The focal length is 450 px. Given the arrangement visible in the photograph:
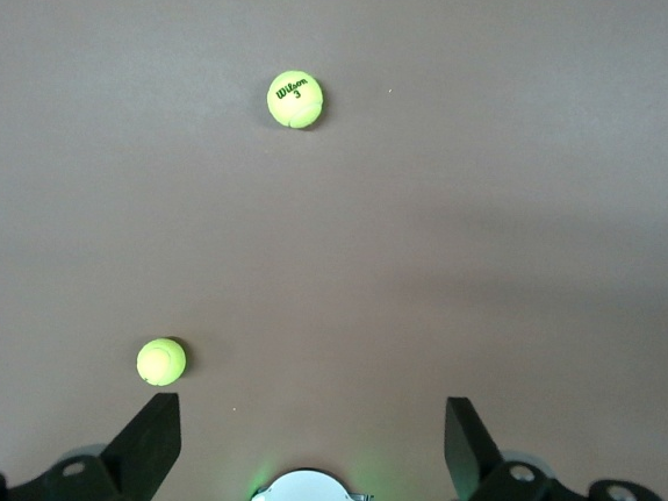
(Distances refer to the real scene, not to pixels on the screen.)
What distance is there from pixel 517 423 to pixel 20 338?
80.0 cm

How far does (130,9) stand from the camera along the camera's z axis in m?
0.592

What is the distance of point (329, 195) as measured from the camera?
0.637 metres

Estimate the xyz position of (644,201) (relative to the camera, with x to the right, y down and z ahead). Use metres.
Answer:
(0.433, -0.068, 0.616)

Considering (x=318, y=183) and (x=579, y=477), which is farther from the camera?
(x=579, y=477)

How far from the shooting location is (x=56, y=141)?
0.638 meters

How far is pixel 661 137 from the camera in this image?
1.953 ft

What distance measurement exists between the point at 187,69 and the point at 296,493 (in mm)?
647

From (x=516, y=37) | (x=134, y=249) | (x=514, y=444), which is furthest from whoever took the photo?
(x=514, y=444)

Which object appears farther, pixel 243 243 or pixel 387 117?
pixel 243 243

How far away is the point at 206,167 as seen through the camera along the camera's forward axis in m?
0.637

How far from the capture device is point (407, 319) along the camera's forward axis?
2.213 ft

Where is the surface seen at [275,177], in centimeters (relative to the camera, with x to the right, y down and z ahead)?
(-8.1, -10.3, 63.5)

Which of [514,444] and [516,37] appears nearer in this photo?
[516,37]

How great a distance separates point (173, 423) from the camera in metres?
0.148

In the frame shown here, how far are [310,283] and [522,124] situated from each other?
36.7 centimetres

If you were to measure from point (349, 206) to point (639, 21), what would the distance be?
44.0 centimetres

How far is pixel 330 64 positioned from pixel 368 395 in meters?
0.492

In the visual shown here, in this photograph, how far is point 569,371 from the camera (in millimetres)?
681

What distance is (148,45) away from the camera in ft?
1.973

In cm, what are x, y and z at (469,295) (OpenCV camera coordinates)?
(20.1, 6.7, 66.1)

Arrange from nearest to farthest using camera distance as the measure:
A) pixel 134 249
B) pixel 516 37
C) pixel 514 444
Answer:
pixel 516 37 → pixel 134 249 → pixel 514 444

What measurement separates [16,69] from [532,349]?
836mm
